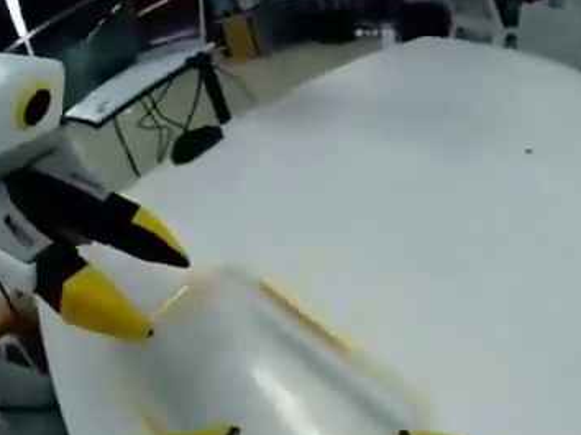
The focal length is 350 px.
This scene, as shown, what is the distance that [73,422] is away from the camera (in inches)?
9.19

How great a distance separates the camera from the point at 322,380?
0.220 metres

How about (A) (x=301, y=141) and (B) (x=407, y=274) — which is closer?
(B) (x=407, y=274)

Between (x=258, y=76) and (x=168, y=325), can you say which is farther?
(x=258, y=76)

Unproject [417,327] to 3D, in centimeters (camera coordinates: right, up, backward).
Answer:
(9.3, -7.8, -23.1)

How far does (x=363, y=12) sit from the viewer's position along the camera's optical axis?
3.827 meters

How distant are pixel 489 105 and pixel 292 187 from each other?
358 millimetres

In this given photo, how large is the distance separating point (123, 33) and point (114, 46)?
24.2 centimetres

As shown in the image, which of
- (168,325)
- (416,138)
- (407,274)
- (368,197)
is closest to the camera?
(407,274)

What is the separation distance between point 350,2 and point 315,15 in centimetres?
53.9

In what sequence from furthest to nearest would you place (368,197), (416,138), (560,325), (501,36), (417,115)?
(501,36), (417,115), (416,138), (368,197), (560,325)

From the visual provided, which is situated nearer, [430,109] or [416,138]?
[416,138]

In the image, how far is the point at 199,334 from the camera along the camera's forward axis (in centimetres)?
27.8

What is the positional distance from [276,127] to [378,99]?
18.0 centimetres

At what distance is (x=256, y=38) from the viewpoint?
4.426 m

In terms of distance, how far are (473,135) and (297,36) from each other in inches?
190.73

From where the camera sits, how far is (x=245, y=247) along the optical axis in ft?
1.141

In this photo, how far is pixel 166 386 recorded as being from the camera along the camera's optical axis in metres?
0.244

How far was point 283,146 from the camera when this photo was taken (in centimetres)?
50.1

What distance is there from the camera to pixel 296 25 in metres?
4.436

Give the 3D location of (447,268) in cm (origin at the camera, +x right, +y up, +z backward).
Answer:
(12.9, -3.9, -26.4)

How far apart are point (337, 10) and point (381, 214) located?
461.0cm

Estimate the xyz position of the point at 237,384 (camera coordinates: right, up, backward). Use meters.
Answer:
(-0.041, -0.121, -0.233)
